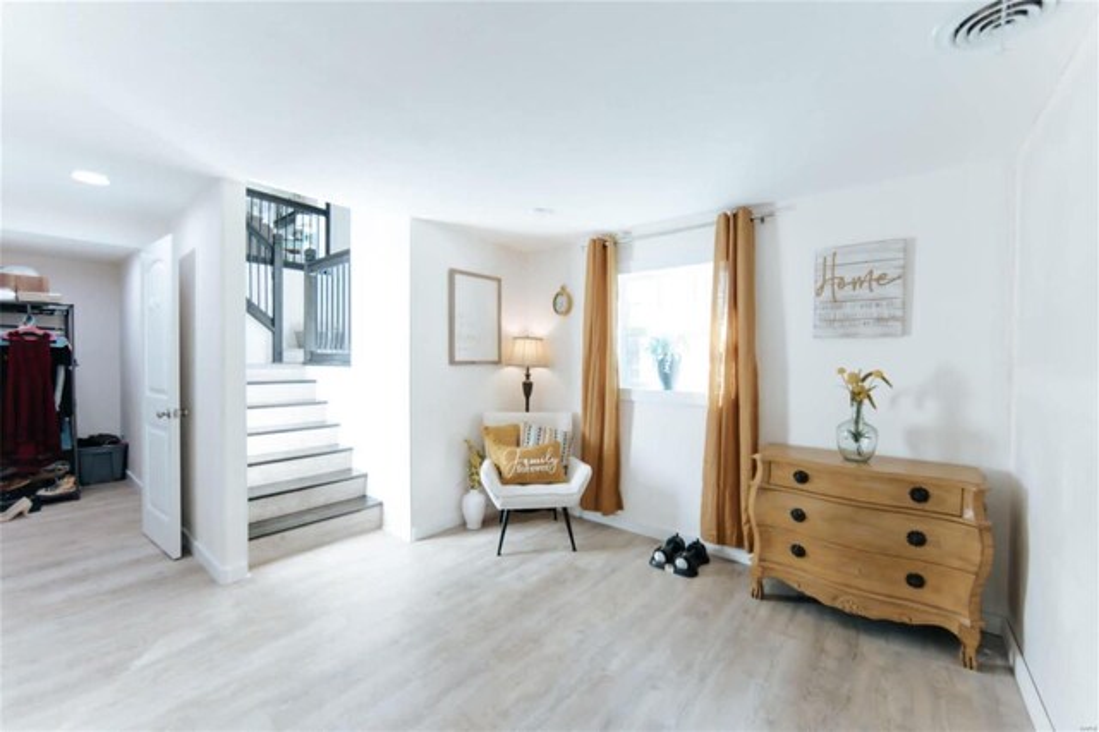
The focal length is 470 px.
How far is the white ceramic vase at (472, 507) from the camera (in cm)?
354.3
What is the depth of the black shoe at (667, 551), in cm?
299.0
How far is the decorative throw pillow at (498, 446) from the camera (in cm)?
358.4
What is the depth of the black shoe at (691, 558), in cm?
291.7
